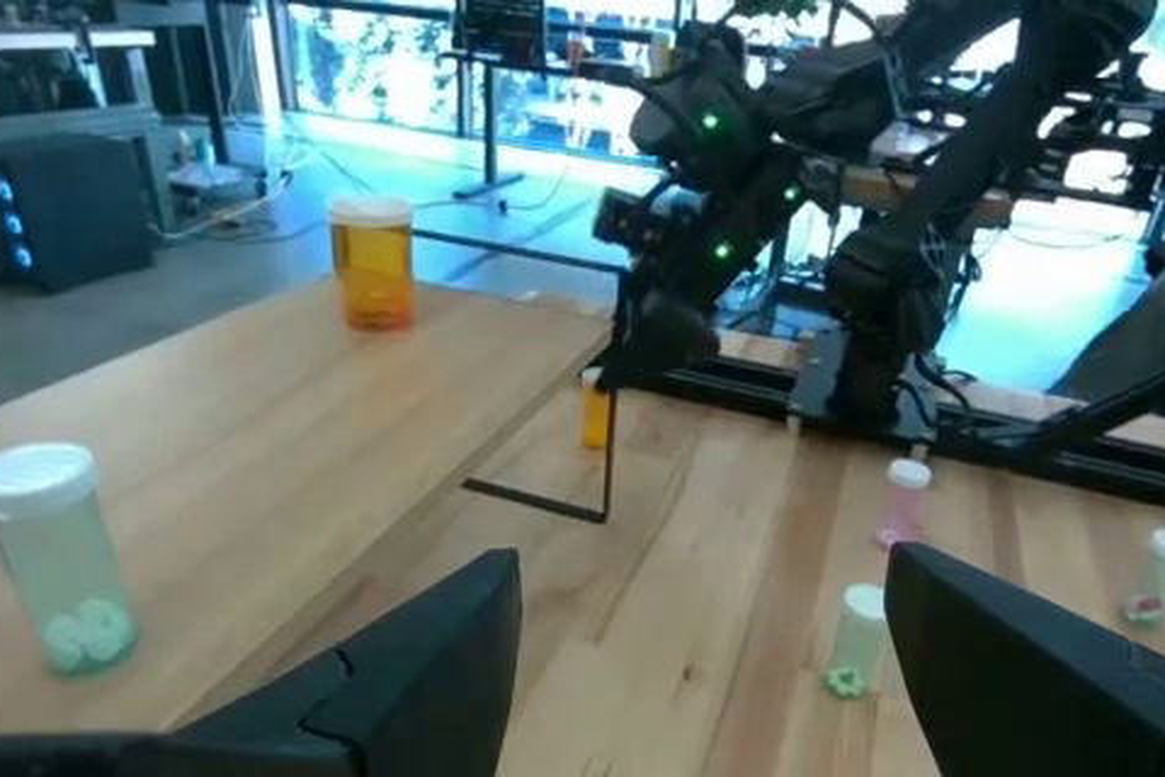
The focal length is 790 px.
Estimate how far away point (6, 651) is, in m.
0.222
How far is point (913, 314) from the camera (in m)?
0.632
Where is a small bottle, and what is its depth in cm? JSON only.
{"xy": [32, 498], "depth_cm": 19.7}
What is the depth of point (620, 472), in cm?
61.5
